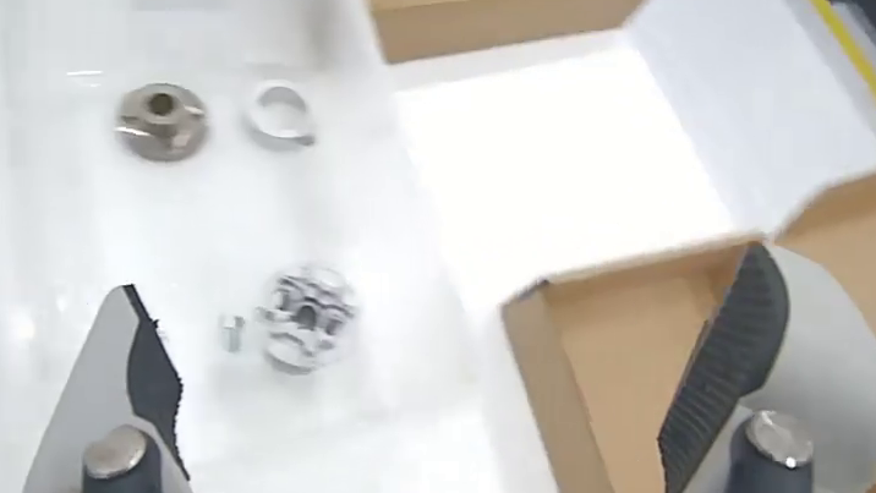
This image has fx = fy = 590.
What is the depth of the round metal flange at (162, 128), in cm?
37.5
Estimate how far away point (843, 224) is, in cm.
43.1
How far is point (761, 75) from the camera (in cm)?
166.0
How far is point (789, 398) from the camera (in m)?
0.080
